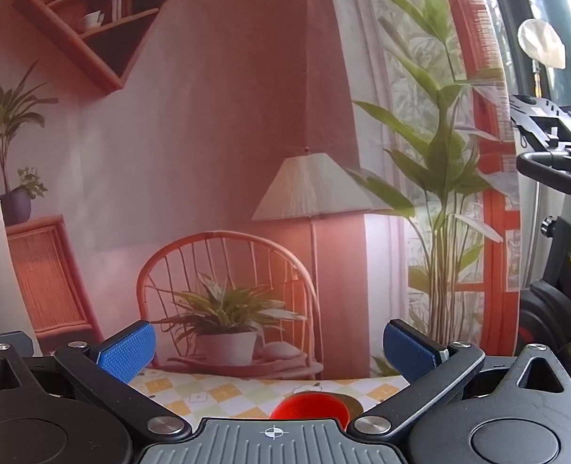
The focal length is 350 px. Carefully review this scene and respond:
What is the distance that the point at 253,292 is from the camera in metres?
0.761

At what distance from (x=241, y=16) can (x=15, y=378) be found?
28.92 inches

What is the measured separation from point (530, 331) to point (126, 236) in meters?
1.065

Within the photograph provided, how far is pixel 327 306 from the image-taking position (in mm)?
766

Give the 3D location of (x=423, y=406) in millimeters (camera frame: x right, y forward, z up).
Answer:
(29, 62, -36)

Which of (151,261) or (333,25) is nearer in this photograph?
(333,25)

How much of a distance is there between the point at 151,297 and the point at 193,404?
10.38 inches

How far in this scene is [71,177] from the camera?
2.217 ft

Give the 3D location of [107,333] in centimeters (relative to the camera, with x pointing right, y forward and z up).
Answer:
(-45.0, 78.3, -25.7)

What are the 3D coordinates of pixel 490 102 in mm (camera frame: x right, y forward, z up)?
(465, 656, 292)

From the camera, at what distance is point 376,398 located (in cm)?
59.3

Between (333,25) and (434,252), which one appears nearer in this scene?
(333,25)

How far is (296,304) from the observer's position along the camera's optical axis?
0.767 m

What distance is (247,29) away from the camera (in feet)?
2.056

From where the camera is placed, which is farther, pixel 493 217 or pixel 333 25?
pixel 493 217

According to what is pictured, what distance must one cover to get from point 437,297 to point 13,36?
1243 mm

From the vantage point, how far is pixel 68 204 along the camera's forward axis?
2.256 ft

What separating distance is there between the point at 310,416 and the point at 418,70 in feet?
2.279

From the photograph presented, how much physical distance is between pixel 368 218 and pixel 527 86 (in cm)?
94.5

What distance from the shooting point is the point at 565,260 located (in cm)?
65.6

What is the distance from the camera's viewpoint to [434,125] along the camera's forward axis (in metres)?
0.676
